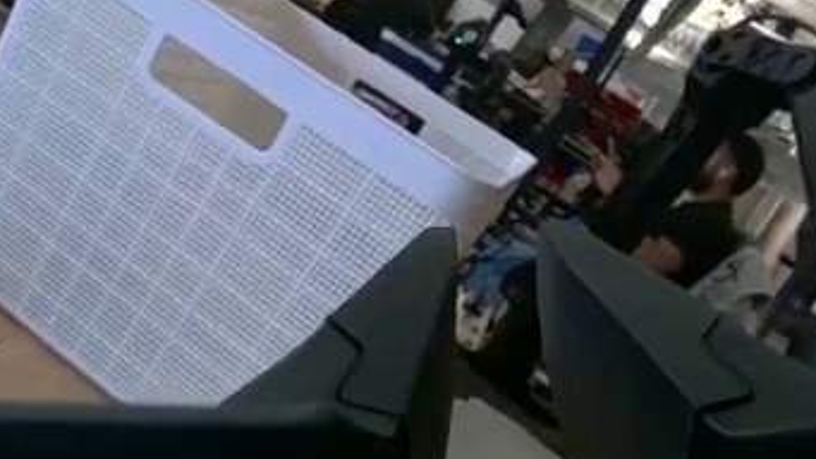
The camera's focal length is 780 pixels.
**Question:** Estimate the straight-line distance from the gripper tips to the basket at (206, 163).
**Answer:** roughly 32.4 centimetres

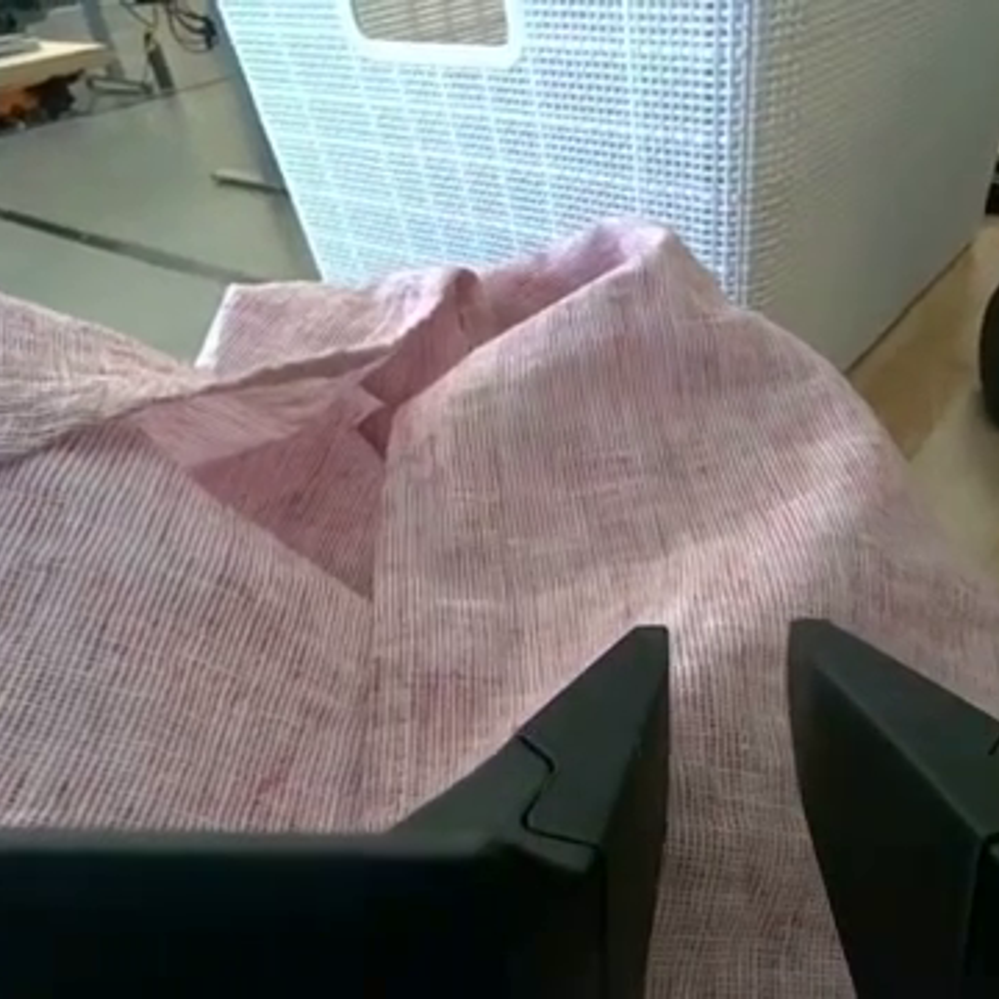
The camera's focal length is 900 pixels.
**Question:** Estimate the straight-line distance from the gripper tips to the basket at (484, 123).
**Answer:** roughly 30.5 centimetres

